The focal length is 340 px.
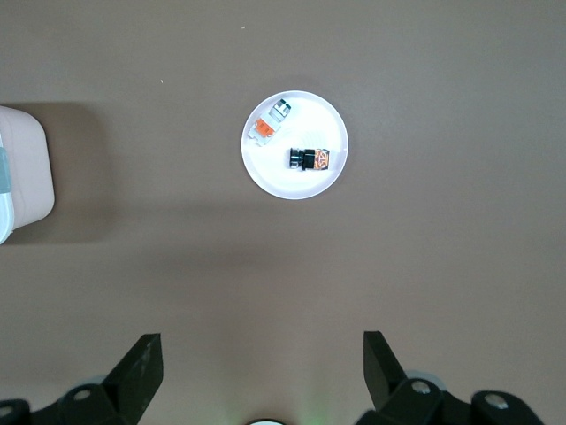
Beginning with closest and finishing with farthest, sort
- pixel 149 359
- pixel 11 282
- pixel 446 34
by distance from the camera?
1. pixel 149 359
2. pixel 446 34
3. pixel 11 282

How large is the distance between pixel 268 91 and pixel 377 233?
12.55 inches

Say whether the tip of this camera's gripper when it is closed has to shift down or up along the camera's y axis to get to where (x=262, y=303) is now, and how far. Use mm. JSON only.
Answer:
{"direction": "down", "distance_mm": 112}

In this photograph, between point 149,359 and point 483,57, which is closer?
point 149,359

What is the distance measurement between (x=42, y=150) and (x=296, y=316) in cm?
54.8

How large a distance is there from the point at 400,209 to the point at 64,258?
645mm

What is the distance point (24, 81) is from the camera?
0.601m

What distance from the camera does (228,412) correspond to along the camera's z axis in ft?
2.316

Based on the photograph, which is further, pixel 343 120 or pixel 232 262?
pixel 232 262

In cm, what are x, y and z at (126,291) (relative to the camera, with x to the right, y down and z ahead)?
(-31.1, 15.2, 66.5)

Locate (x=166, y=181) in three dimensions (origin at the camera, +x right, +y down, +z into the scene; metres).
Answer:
(-0.216, -0.058, 0.625)

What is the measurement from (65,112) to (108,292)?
344 millimetres

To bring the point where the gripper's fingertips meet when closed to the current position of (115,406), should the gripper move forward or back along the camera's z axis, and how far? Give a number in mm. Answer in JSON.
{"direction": "back", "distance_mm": 53}

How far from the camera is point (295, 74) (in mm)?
585

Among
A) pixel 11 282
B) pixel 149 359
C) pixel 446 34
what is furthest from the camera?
pixel 11 282

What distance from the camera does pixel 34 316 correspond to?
0.681 meters

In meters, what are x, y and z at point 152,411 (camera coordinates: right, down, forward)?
(-0.278, 0.414, 0.711)

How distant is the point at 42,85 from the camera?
0.601 metres

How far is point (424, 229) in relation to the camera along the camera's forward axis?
625 mm

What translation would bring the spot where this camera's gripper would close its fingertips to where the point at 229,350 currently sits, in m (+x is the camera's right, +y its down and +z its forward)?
(-0.100, 0.212, 0.516)

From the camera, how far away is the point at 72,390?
0.104 m

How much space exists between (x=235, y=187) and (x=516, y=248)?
0.528 metres

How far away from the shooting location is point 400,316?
656mm

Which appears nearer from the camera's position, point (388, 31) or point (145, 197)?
point (388, 31)

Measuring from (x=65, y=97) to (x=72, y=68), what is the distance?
0.053 meters

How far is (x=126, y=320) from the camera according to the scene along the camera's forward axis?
0.676 meters

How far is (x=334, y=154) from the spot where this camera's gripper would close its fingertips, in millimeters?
475
